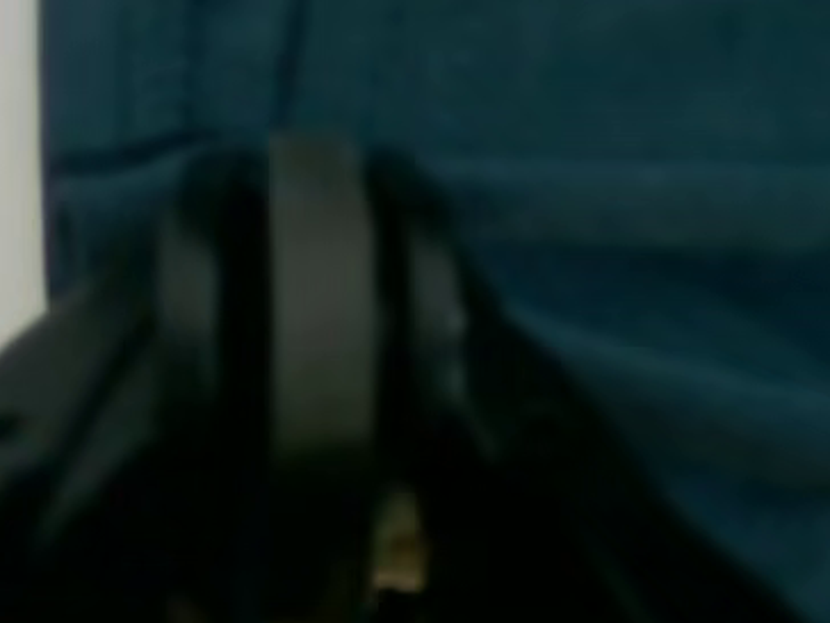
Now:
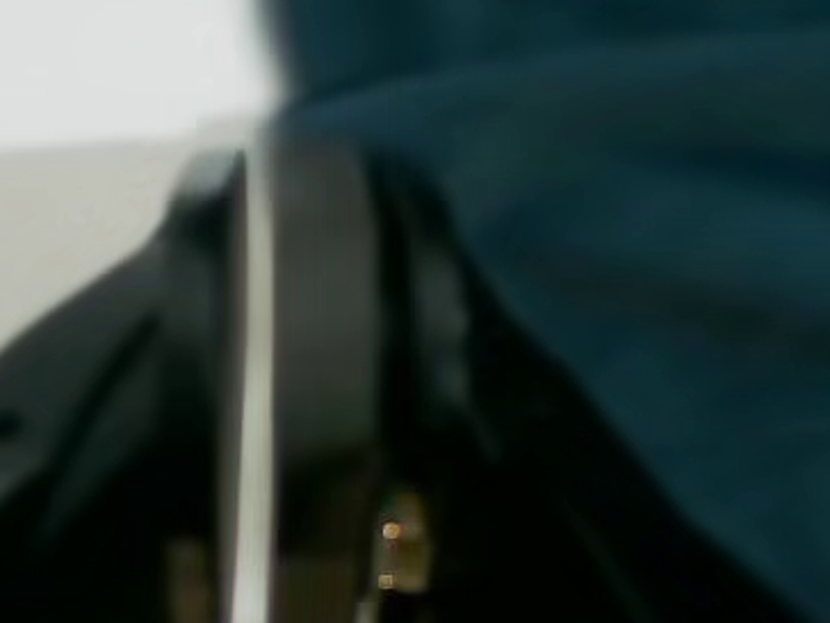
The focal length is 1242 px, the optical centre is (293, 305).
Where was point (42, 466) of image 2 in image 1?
on the gripper
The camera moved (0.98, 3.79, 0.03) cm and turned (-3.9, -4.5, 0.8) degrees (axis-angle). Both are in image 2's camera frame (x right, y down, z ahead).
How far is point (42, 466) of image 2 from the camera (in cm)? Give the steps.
Same point in image 1: it moves with the camera, so can't triangulate
Depth ≈ 8.0 cm
